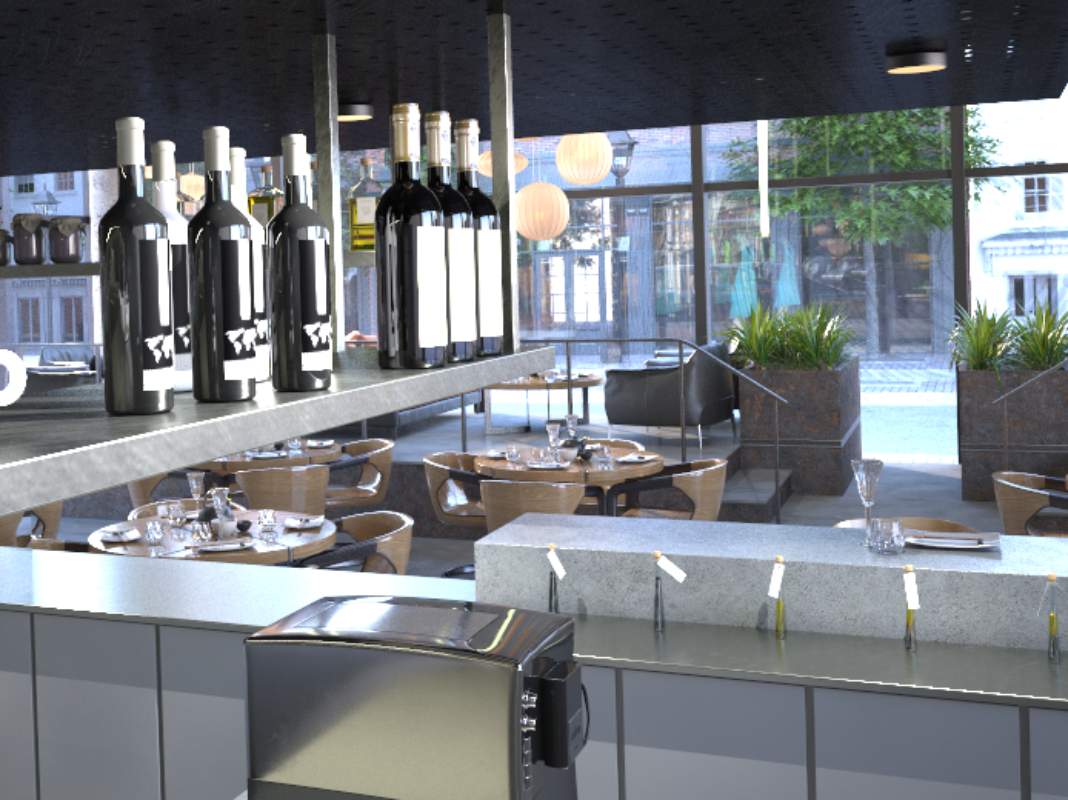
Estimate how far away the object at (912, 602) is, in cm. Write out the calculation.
Edge pixels: (911, 565), (912, 650)
Actual size ≈ 20.8 cm
Size in the image = √((912 − 911)² + (650 − 565)²) = 85 px
Focal length ≈ 1360 px
Distance = focal length × actual size ÷ size in the image = 1360 × 20.8 ÷ 85 = 332.8 cm
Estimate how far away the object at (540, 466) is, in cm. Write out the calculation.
Edge pixels: (516, 465), (571, 465)
Actual size ≈ 31.2 cm
Size in the image = 571 − 516 = 55 px
Distance = focal length × actual size ÷ size in the image = 1360 × 31.2 ÷ 55 = 771.5 cm
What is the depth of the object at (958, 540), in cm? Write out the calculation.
Edge pixels: (903, 539), (1001, 543)
Actual size ≈ 26.2 cm
Size in the image = √((1001 − 903)² + (543 − 539)²) = 98 px
Distance = focal length × actual size ÷ size in the image = 1360 × 26.2 ÷ 98 = 363.6 cm
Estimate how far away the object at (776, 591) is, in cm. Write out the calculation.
Edge pixels: (778, 555), (776, 637)
Actual size ≈ 20.9 cm
Size in the image = √((778 − 776)² + (637 − 555)²) = 82 px
Distance = focal length × actual size ÷ size in the image = 1360 × 20.9 ÷ 82 = 346.6 cm
